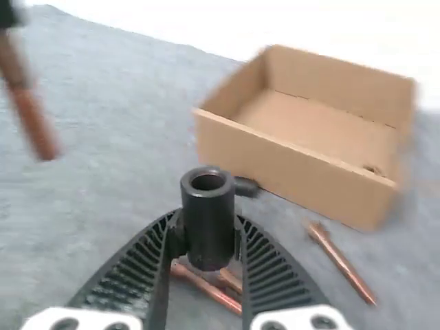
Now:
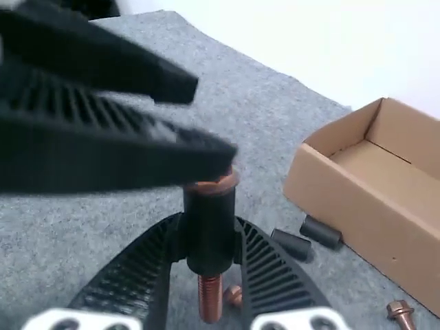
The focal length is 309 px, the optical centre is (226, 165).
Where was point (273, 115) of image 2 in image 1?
[175, 89]
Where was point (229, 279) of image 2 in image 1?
hidden
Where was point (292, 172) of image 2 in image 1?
[200, 140]
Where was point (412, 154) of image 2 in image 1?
[307, 91]
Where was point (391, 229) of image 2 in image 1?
[292, 166]
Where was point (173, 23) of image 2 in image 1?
[48, 16]
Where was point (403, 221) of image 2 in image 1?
[298, 156]
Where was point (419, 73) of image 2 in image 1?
[295, 15]
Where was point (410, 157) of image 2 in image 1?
[305, 95]
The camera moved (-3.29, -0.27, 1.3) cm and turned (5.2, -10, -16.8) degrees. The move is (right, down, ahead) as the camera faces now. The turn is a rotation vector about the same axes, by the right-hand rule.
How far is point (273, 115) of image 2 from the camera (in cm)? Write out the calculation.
Match in image 1: (175, 89)
Lens distortion: small
Without the rotation = (175, 89) rotated by (-5.2, 10, 16.8) degrees = (249, 115)
Shift in x = 249 − 273 = -24 px
Pixels from centre = 249 − 226 = 23 px
Depth = (focal length × move right − pixels from centre × move ahead) / shift = (309 × (-3.29) − 23 × 1.3) / (-24) = (-1016.61 − 29.9) / (-24) = -1046.51 / (-24) = 43.6 cm
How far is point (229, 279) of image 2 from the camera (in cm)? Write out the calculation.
Match in image 1: hidden, so can't triangulate
Depth ≈ 25.2 cm
